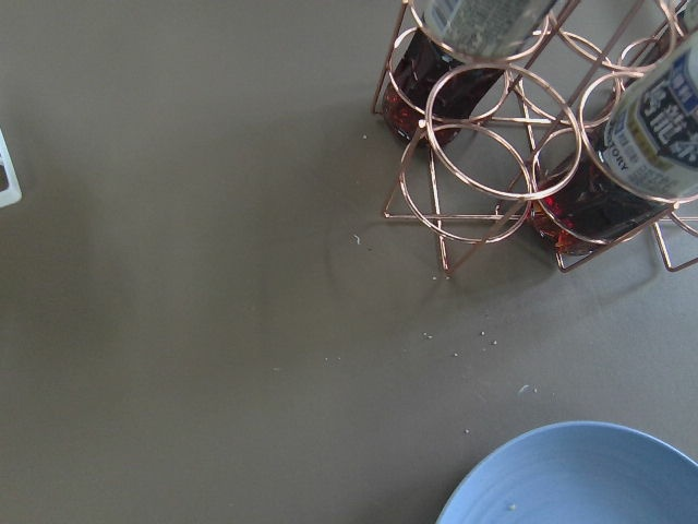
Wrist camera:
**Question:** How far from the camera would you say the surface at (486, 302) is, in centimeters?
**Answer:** Its depth is about 35.3 centimeters.

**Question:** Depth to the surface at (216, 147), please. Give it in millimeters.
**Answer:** 363 millimeters, roughly.

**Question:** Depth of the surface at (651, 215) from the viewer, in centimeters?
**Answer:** 28.5 centimeters, roughly.

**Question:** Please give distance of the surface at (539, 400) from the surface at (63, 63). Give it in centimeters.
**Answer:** It comes to 41.1 centimeters.

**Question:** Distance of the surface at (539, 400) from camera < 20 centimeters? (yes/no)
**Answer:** No

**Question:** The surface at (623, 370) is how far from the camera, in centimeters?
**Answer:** It's 35.2 centimeters away.

